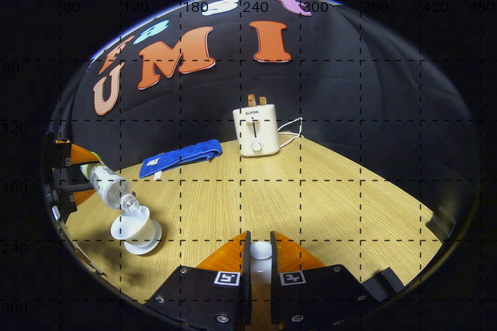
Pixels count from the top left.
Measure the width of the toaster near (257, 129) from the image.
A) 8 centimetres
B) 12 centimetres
B

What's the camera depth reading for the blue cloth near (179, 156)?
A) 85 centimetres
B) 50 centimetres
B

